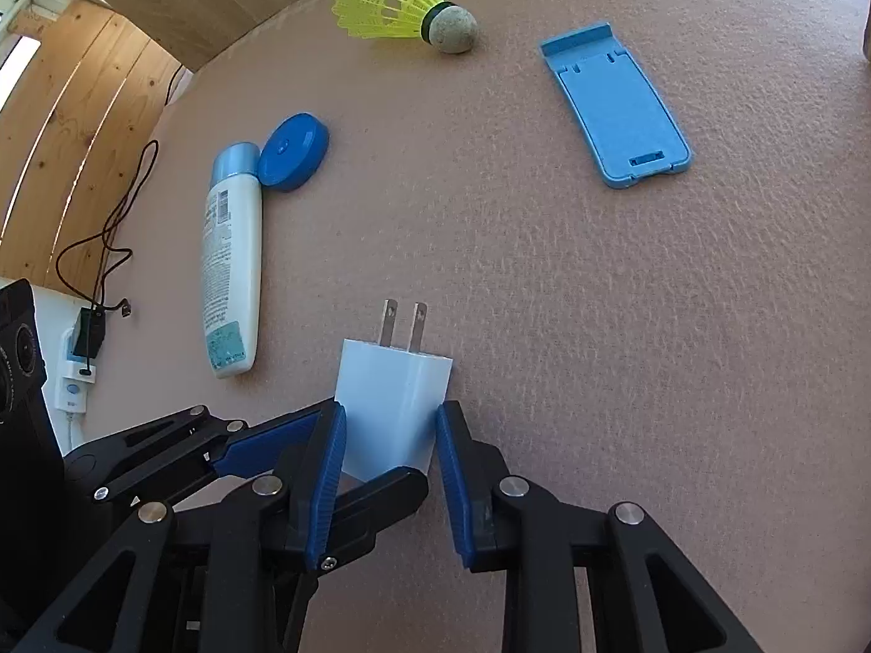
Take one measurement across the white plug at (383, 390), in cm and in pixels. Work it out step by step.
Physical span ≈ 3.7 cm
Opposite edges: (337, 383), (443, 400)
Span in pixels = √((443 - 337)² + (400 - 383)²) = 107 px
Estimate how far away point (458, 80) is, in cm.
16.1
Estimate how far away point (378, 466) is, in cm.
11.7
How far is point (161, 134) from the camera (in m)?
0.442
